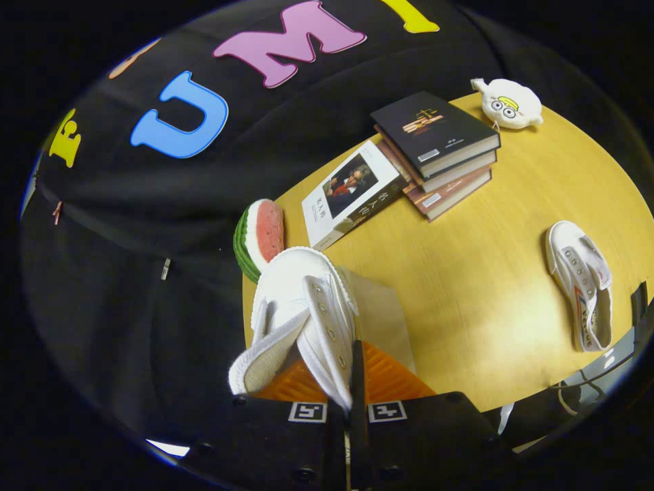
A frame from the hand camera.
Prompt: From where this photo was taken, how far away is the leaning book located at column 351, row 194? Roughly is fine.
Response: 18 in

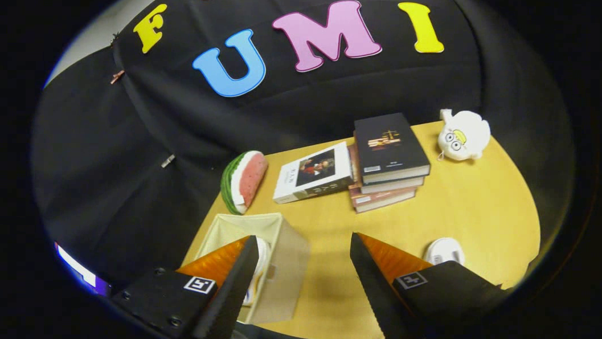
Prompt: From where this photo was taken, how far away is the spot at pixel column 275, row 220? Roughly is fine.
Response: 13 in

